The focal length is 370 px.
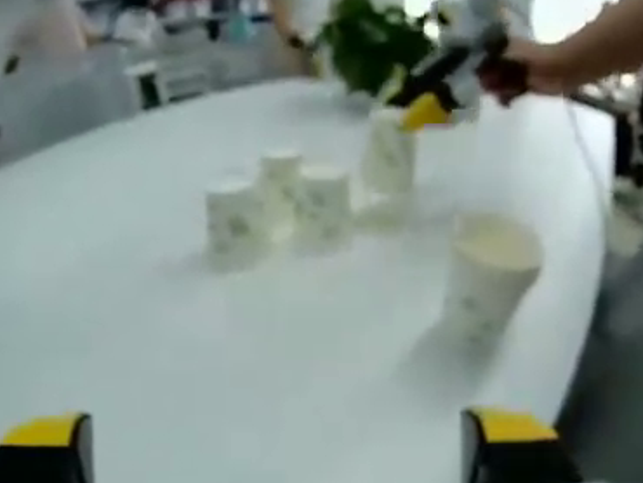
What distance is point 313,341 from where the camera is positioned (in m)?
0.292

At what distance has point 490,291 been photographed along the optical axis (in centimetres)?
23.4

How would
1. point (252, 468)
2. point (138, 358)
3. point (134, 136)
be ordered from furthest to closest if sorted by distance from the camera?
point (134, 136)
point (138, 358)
point (252, 468)

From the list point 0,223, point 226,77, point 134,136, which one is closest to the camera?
point 0,223

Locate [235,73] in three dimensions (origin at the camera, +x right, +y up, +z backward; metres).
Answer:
(-0.648, 1.352, -2.693)

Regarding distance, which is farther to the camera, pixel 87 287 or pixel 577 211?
pixel 577 211

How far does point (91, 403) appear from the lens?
22.3 cm

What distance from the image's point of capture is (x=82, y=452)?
2.89 inches

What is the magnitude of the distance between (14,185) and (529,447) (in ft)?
3.042

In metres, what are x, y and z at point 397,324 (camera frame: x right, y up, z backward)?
(0.066, -0.070, -0.309)

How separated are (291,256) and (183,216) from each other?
172mm

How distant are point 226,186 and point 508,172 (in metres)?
0.509

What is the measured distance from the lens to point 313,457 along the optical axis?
20.7cm

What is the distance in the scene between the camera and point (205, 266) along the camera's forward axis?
373mm

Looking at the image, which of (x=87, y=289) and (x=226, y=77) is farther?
(x=226, y=77)

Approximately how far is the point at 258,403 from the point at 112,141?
810 mm

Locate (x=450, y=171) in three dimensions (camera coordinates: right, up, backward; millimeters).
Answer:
(221, 119, -594)

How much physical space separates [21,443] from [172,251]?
346 mm

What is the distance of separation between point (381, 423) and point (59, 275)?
1.241 ft

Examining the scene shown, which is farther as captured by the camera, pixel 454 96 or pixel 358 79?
pixel 358 79

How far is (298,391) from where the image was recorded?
0.251 m

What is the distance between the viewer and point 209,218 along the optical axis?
34.5 centimetres

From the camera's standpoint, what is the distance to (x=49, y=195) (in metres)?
0.542
